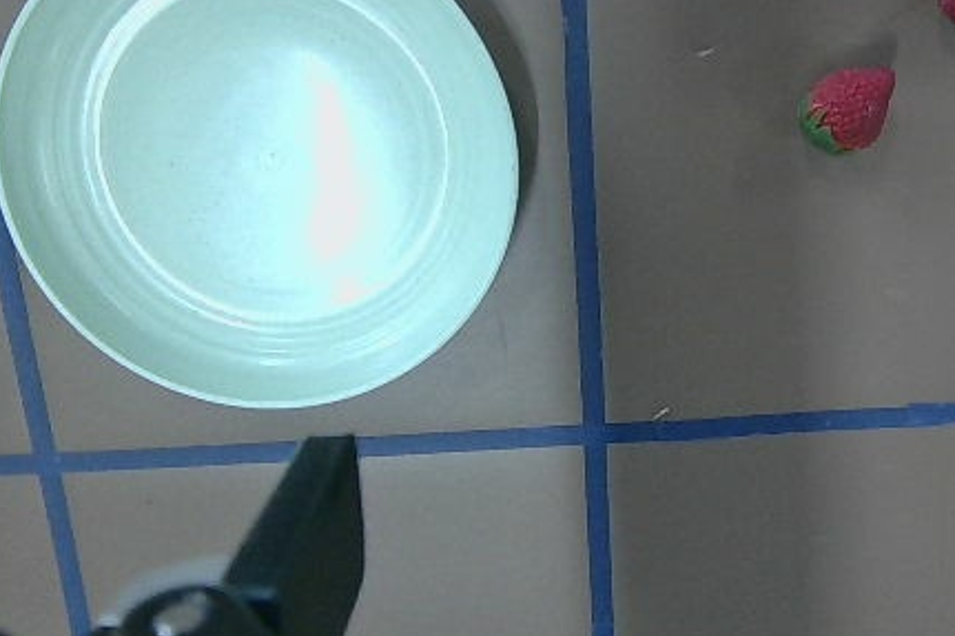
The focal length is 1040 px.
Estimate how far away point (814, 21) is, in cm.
41.1
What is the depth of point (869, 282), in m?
0.442
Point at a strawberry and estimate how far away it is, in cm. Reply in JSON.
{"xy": [847, 107], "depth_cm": 39.2}
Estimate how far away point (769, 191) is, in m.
0.430
